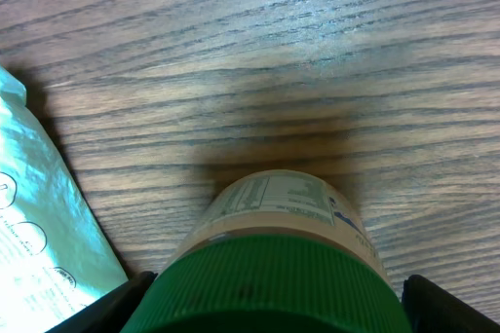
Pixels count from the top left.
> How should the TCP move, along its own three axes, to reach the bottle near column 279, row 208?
Looks like 0.1 centimetres left, 2.7 centimetres up and 0.2 centimetres forward.
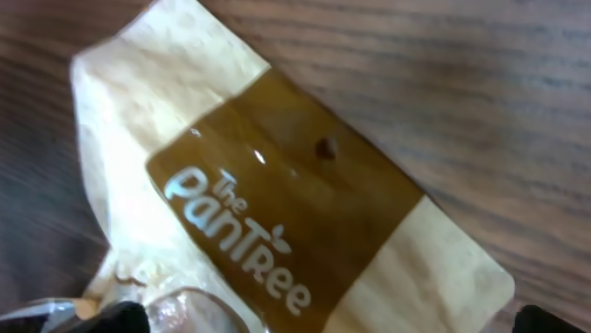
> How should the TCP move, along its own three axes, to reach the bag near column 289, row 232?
Looks like 1.4 centimetres left, 0.6 centimetres up and 3.2 centimetres forward.
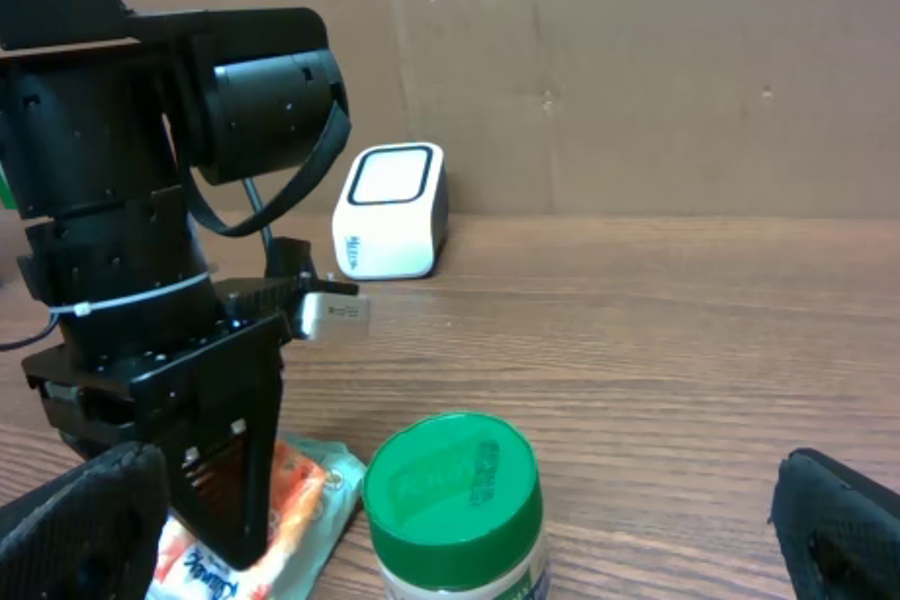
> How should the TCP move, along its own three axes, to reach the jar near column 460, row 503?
Looks like 0.5 centimetres left, 10.4 centimetres down and 9.3 centimetres forward.
